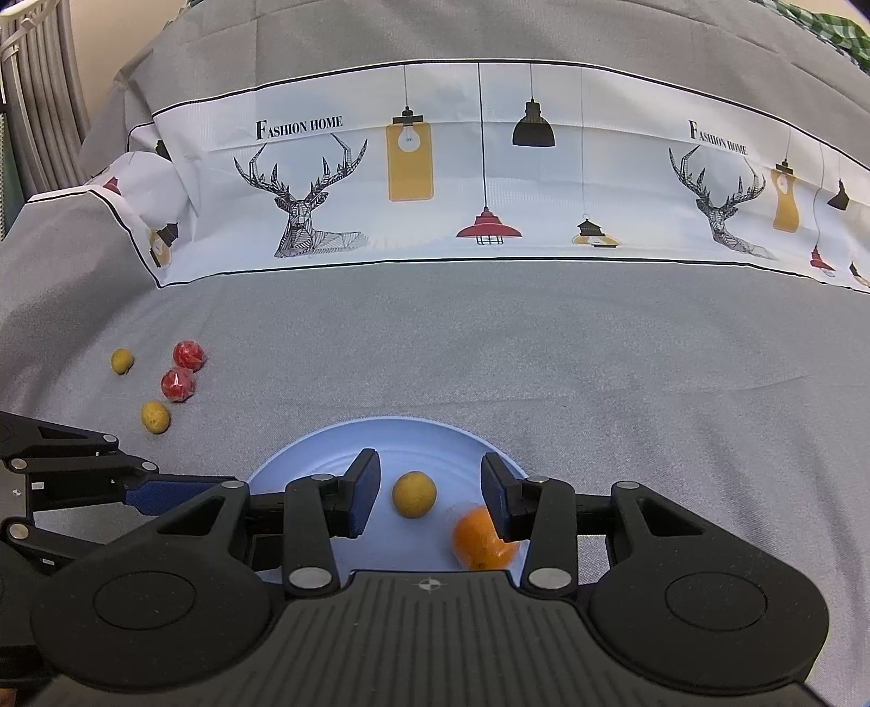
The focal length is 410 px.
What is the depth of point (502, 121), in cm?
46.2
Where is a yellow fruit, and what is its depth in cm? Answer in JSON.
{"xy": [415, 494], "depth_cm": 23.3}
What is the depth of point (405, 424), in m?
0.265
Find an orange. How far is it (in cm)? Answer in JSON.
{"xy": [482, 536], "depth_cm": 20.0}
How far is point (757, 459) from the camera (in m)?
0.235
